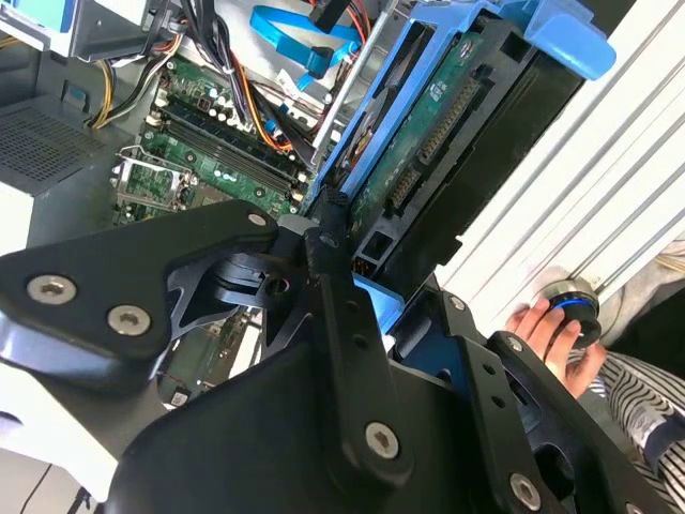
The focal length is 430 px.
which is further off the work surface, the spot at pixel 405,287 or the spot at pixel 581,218 The one that's higher is the spot at pixel 405,287.
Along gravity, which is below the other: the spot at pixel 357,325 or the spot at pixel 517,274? The one that's lower is the spot at pixel 517,274.
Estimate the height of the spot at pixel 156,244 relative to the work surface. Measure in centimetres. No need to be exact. Measured up from the work surface, the spot at pixel 156,244 is at 34 cm.
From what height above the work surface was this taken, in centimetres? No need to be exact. The lens's height over the work surface is 41 cm.
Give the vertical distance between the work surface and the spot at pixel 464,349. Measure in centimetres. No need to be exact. The spot at pixel 464,349 is 34 cm above the work surface.
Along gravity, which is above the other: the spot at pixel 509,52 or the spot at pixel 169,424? The one that's higher is the spot at pixel 169,424.
